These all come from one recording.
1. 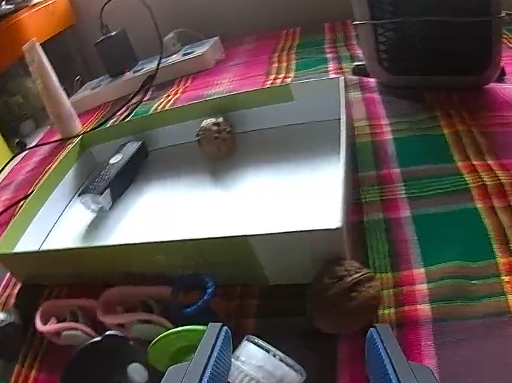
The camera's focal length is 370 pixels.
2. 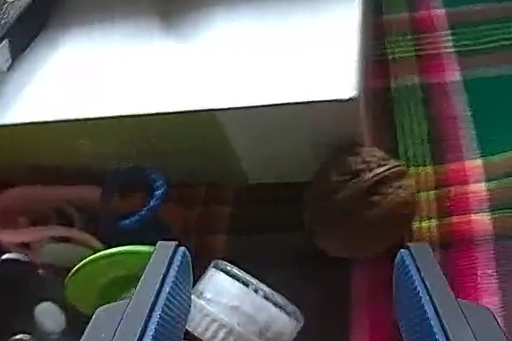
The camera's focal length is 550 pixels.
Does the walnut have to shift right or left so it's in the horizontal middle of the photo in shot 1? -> left
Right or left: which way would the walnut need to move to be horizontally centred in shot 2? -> left
